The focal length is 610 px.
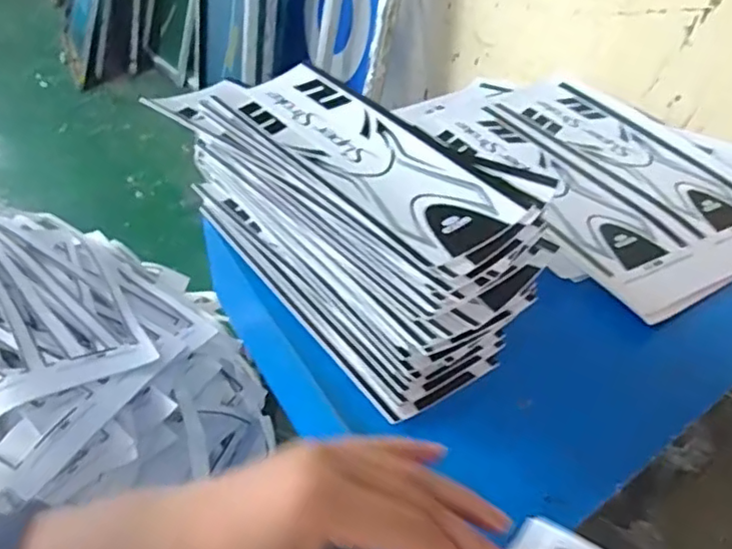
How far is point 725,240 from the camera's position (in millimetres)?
521

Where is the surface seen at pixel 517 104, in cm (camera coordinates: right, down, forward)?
(17.1, -19.2, 69.1)

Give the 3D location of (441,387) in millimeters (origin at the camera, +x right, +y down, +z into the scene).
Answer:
(49, 73, 396)

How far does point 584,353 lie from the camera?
0.432 metres

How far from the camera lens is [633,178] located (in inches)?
22.71

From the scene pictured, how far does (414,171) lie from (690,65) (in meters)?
0.919

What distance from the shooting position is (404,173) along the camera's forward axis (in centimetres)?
43.2

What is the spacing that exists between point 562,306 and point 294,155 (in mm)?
228

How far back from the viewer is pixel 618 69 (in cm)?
124.8

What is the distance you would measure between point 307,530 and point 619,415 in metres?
0.248

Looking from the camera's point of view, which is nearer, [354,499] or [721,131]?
[354,499]

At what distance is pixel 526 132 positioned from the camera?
2.111ft

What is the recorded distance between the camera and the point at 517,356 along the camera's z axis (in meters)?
0.427

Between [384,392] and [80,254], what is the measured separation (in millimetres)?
541

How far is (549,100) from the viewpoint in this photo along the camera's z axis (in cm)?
69.6

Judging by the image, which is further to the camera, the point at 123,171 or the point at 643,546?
the point at 123,171

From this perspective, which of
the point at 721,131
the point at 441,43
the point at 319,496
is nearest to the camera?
the point at 319,496

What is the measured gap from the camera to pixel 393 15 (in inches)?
62.55

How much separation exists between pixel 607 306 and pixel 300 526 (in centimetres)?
31.5

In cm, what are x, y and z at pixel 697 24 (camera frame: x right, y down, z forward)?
(58.2, -43.8, 107.2)

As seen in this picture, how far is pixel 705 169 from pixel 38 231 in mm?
768

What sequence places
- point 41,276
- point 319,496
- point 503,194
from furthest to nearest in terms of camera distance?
point 41,276
point 503,194
point 319,496

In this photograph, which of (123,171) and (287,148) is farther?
(123,171)
